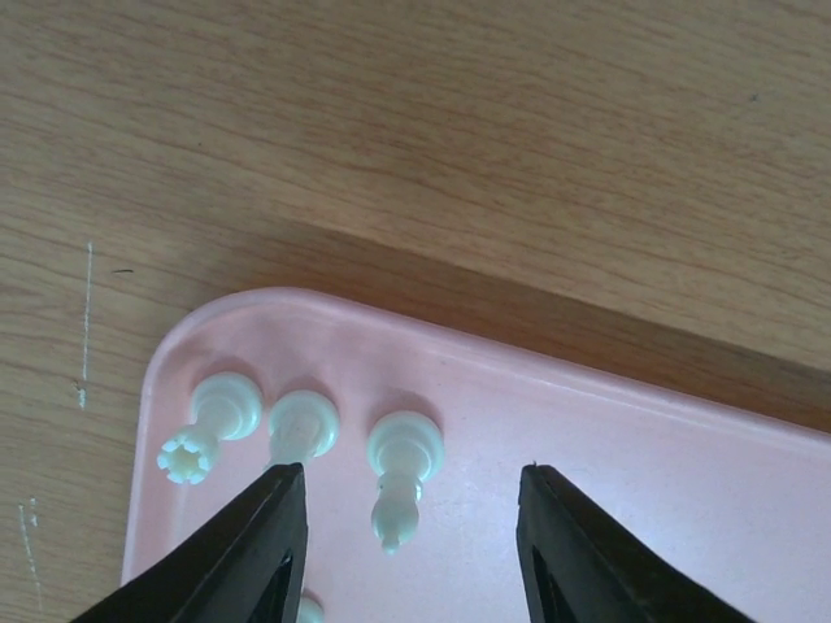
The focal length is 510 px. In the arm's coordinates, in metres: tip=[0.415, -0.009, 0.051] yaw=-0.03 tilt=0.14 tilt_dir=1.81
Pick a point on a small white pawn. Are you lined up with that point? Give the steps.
Small white pawn: pixel (226, 403)
Going straight down, the gripper lands at: (419, 413)
Gap right in the picture: about -0.046 m
Gap up in the picture: about 0.005 m
Picture right, in the arm's axes = (cos(yaw), sin(yaw)) = (cos(-0.03), sin(-0.03)) = (1.000, -0.030)
Picture up, in the arm's axes = (-sin(yaw), cos(yaw)) = (0.030, 1.000)
Move = gap right * picture right + gap up * picture up = -0.046 * (1.000, -0.030) + 0.005 * (0.030, 1.000) = (-0.046, 0.006) m
Target = tip + move = (0.415, -0.009) + (-0.046, 0.006) = (0.369, -0.003) m
Length of the move = sqrt((-0.046)^2 + 0.006^2) = 0.046 m
Lined up (within 0.02 m)? 0.046 >= 0.02, so no
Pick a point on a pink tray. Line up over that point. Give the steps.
Pink tray: pixel (722, 487)
Going straight down, the gripper lands at: (419, 413)
Gap right in the picture: about 0.080 m
Gap up in the picture: about -0.022 m
Picture right, in the arm's axes = (cos(yaw), sin(yaw)) = (cos(-0.03), sin(-0.03)) = (1.000, -0.030)
Picture up, in the arm's axes = (-sin(yaw), cos(yaw)) = (0.030, 1.000)
Move = gap right * picture right + gap up * picture up = 0.080 * (1.000, -0.030) + (-0.022) * (0.030, 1.000) = (0.079, -0.024) m
Target = tip + move = (0.415, -0.009) + (0.079, -0.024) = (0.494, -0.033) m
Length of the move = sqrt(0.079^2 + (-0.024)^2) = 0.083 m
Lined up before the move (within 0.02 m)? 0.083 >= 0.02, so no
